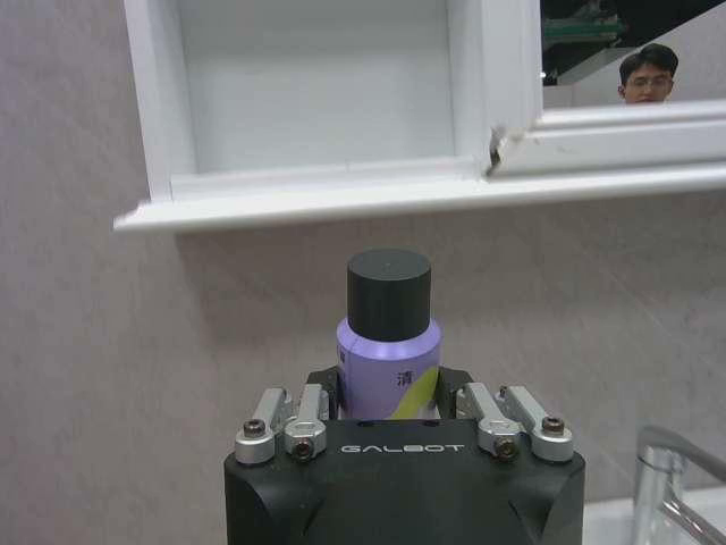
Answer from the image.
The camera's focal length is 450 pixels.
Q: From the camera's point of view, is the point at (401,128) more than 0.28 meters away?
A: yes
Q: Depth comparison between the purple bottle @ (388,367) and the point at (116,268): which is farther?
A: the point at (116,268)
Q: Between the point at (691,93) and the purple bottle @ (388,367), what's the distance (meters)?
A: 0.435 meters
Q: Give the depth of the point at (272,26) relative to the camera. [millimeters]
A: 444 millimeters
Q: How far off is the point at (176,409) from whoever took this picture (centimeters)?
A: 48.1 centimeters
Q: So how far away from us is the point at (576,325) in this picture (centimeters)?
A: 50.8 centimeters
